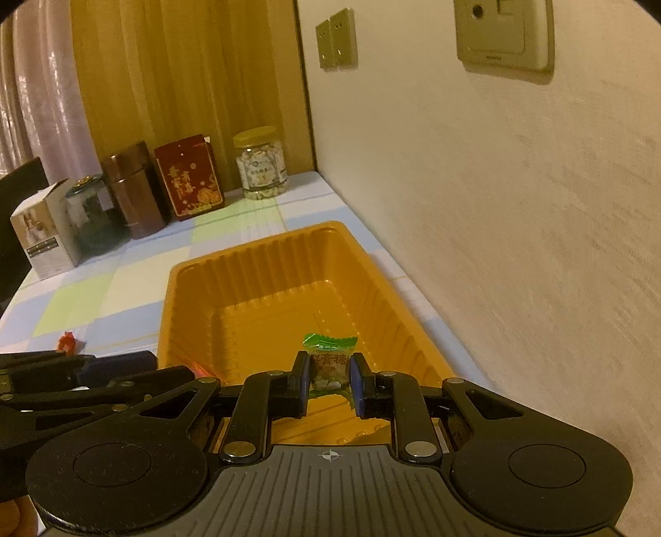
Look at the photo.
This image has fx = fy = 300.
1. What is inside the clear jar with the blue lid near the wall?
The jar's lid is yellow, not blue.
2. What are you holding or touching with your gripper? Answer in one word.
Candy
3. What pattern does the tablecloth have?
The tablecloth has a checked pattern of pale blue, green and white.
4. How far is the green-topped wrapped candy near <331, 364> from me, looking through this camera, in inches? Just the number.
5.0
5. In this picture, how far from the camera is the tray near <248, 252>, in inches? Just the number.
13.7
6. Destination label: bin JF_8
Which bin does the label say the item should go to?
The label says the item should go to bin JF_8.
